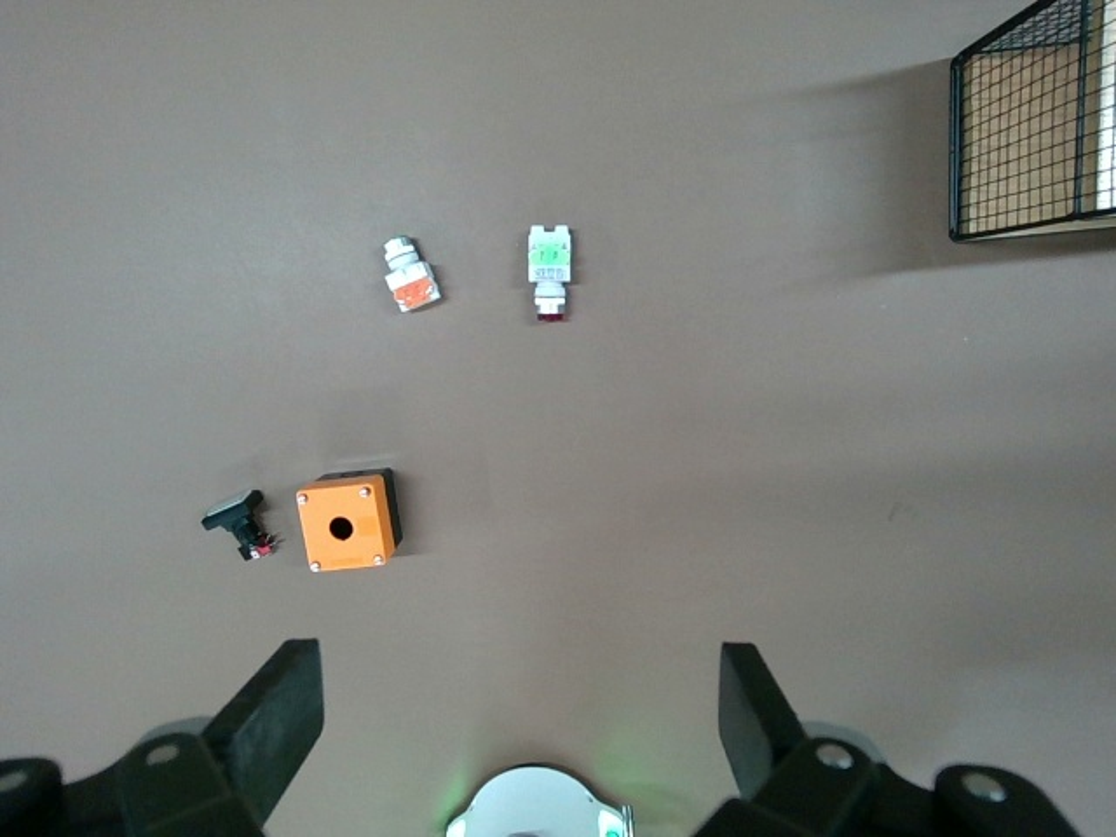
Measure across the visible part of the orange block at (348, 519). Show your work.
Physical span ≈ 8.7 cm
Opposite edges: (343, 472), (355, 567)
Span in pixels = √((355 - 343)² + (567 - 472)²) = 96 px
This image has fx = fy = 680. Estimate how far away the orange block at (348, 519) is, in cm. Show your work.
Distance = focal length · physical span / span in pixels = 680 · 8.7 / 96 = 61.6 cm
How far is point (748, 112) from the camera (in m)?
0.599
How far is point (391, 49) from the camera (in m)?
0.593
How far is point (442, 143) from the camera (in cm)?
60.6
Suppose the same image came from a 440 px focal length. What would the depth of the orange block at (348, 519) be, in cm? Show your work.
Distance = focal length · physical span / span in pixels = 440 · 8.7 / 96 = 39.9 cm
